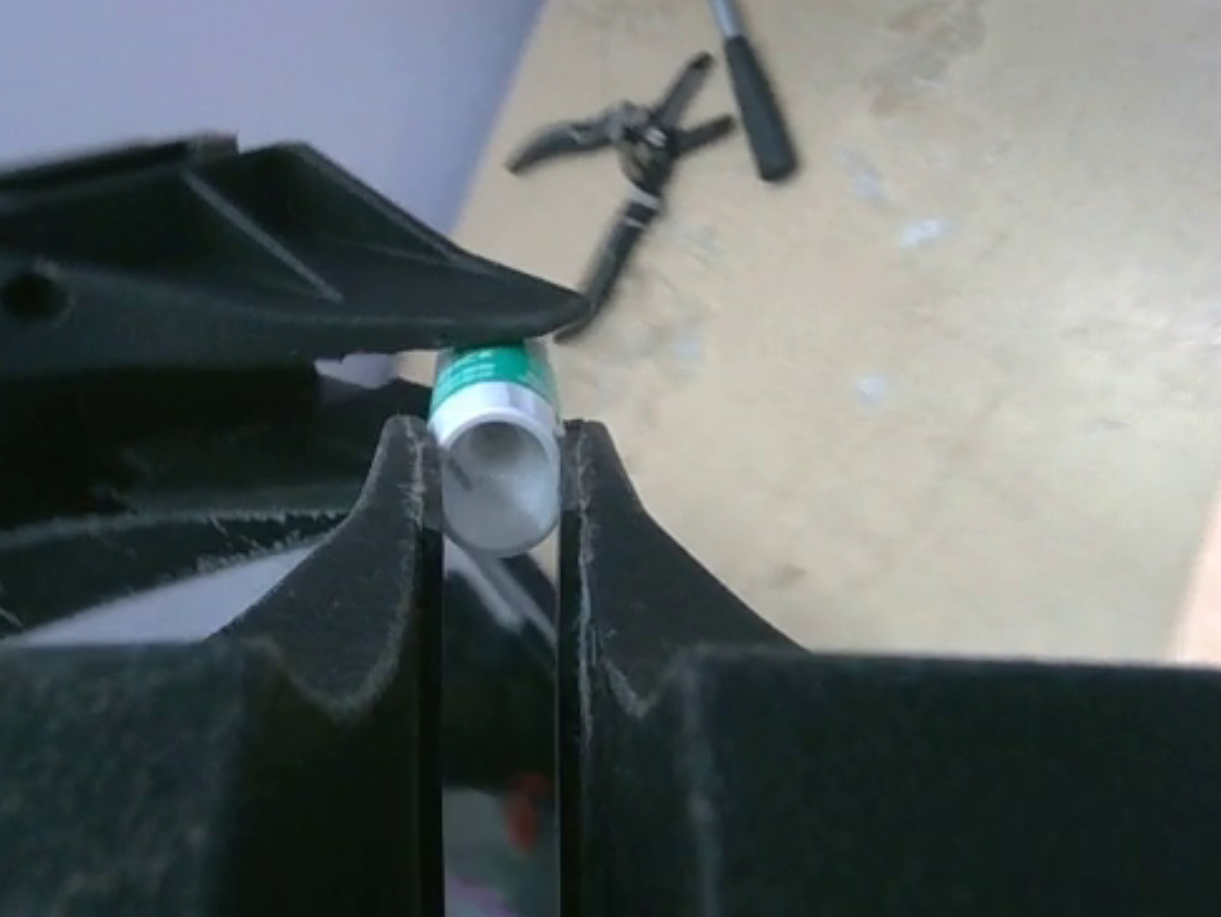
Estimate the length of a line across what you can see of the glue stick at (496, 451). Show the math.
Physical size ≈ 1.4 cm
Edges: (444, 457), (559, 444)
Apparent size = √((559 - 444)² + (457 - 444)²) = 116 px
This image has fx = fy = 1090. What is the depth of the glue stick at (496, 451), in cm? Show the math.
Distance from the camera = focal length · physical size / apparent size = 1090 · 1.4 / 116 = 13.2 cm
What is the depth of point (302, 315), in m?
0.161
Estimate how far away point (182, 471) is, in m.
0.183
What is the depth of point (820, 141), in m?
0.500
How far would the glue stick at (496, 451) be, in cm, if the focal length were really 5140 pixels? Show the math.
Distance from the camera = focal length · physical size / apparent size = 5140 · 1.4 / 116 = 62.0 cm
